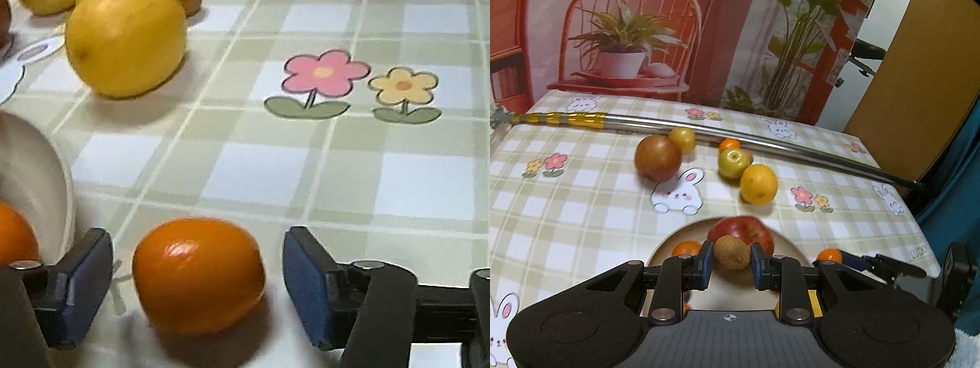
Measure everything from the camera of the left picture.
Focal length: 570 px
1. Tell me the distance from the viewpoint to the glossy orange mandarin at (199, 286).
5.2 in.
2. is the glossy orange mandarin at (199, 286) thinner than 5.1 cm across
Yes.
